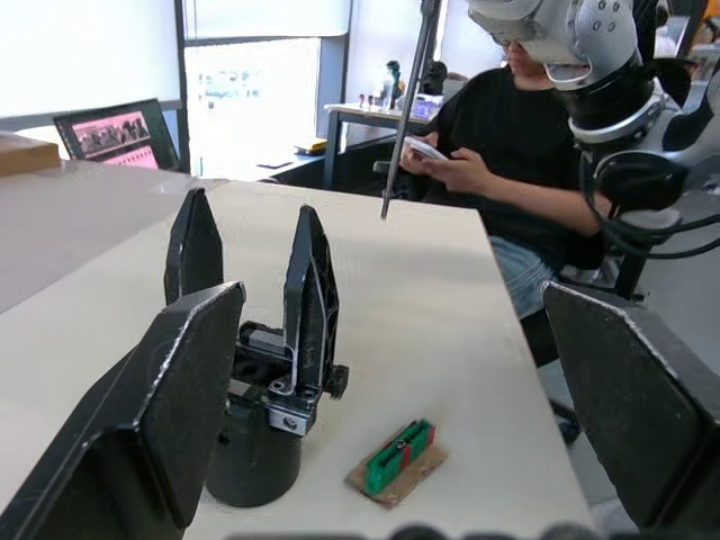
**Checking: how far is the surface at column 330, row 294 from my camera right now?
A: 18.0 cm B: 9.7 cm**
A

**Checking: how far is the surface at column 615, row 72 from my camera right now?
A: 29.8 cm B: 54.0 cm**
A

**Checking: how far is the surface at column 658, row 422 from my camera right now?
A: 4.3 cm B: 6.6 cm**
B

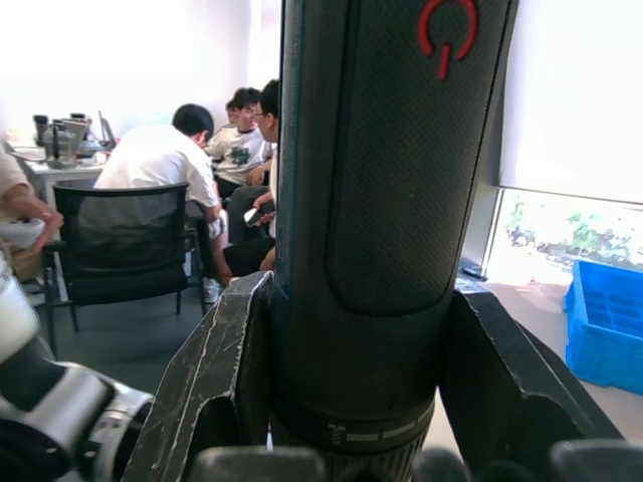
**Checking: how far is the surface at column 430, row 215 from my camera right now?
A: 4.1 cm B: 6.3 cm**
B

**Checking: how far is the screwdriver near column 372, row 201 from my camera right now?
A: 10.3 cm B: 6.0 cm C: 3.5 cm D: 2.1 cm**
B

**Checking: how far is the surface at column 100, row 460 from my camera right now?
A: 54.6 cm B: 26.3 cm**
B

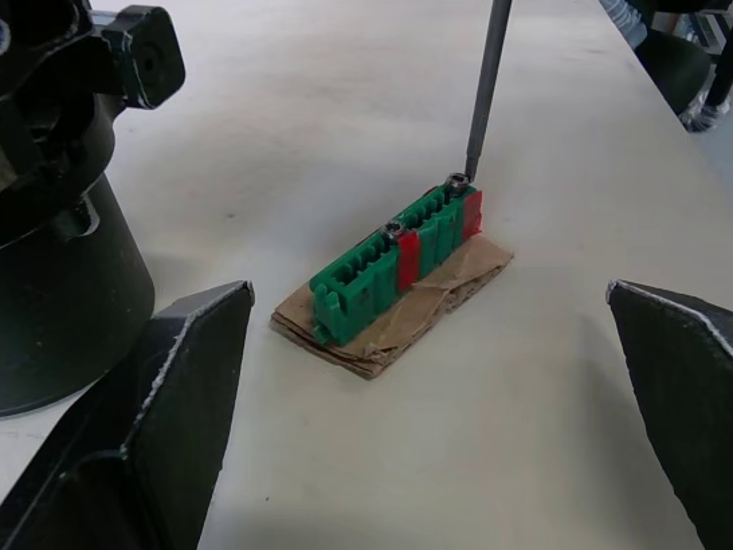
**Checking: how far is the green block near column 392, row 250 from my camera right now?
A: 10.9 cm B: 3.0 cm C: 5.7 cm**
A

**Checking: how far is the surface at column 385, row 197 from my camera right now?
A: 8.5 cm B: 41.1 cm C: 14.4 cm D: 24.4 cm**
C

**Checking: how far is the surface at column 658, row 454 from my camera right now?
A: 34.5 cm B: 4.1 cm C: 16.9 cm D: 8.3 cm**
D

